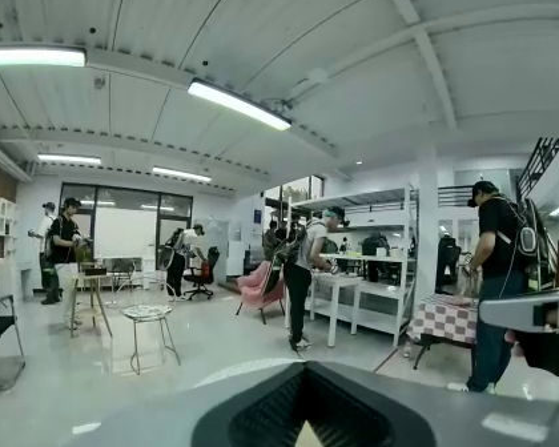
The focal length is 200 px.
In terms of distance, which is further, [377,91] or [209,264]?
[209,264]

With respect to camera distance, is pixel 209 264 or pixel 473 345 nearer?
pixel 473 345

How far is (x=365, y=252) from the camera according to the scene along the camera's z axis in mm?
2350

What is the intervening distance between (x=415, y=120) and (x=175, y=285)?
181.87 inches

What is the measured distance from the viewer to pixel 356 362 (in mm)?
1459

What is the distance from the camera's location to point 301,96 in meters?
2.254

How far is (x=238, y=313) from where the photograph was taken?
2833mm

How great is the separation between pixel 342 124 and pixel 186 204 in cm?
360.9

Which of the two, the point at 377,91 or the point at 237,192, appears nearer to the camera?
the point at 377,91

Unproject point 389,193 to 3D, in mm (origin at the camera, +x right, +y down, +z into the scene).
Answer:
(1360, -417, 2339)

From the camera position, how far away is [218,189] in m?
5.120

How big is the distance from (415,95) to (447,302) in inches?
88.02

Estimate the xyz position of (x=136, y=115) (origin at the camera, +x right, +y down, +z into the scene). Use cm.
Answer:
(-194.8, -155.1, 240.8)

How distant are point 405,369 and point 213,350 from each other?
183.0 centimetres

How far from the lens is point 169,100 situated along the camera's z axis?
2.252 meters

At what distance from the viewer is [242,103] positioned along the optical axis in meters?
1.924

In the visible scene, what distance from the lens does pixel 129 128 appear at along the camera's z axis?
2.666 m

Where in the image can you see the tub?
[312, 441]
